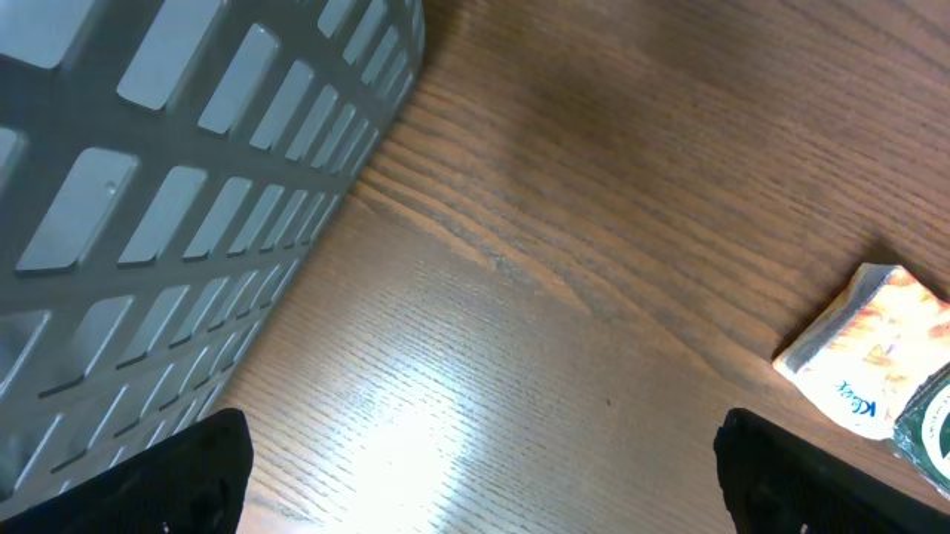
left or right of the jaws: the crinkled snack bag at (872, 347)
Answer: right
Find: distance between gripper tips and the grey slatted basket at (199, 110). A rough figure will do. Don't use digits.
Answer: ten centimetres
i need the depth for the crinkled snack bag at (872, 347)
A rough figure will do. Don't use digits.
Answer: twenty-three centimetres
